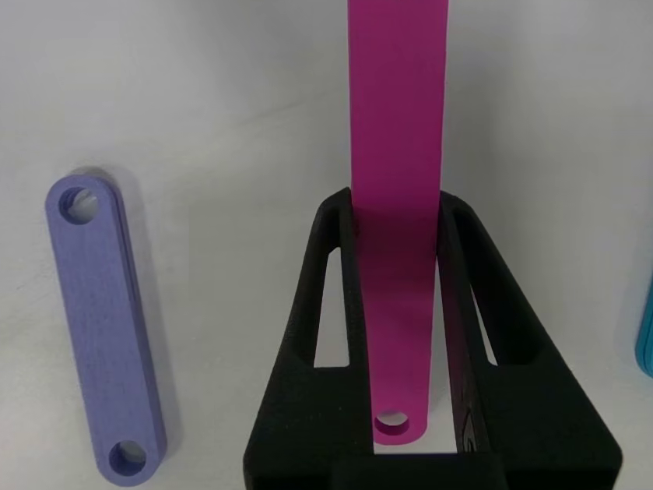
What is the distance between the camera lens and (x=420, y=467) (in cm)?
6.0

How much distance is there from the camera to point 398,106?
0.357ft

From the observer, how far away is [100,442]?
14.7cm

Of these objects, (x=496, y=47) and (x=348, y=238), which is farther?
(x=496, y=47)

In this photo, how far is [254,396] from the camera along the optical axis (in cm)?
15.1

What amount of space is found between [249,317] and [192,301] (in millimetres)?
17

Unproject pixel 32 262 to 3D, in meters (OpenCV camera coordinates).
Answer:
(-0.085, 0.005, 0.150)

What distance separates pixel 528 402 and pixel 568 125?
10.2 centimetres

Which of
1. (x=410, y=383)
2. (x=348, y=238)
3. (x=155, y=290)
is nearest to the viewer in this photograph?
(x=348, y=238)

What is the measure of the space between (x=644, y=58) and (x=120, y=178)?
160 millimetres

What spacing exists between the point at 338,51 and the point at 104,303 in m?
0.097

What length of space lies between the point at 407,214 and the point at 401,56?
1.39 inches

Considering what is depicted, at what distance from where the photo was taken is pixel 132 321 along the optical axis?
0.473 feet

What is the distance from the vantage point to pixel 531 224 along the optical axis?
14.7 cm

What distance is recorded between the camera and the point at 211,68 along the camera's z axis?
14.6 cm

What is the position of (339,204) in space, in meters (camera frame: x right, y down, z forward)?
(0.003, -0.010, 0.119)

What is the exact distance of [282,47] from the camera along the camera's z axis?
145 mm

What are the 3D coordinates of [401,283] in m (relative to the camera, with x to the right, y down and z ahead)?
(0.019, 0.009, 0.123)

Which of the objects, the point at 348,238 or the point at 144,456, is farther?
the point at 144,456

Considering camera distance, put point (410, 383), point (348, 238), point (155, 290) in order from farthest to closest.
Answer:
point (155, 290)
point (410, 383)
point (348, 238)

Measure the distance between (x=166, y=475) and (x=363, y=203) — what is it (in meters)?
0.102

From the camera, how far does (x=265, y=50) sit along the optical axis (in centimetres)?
14.5
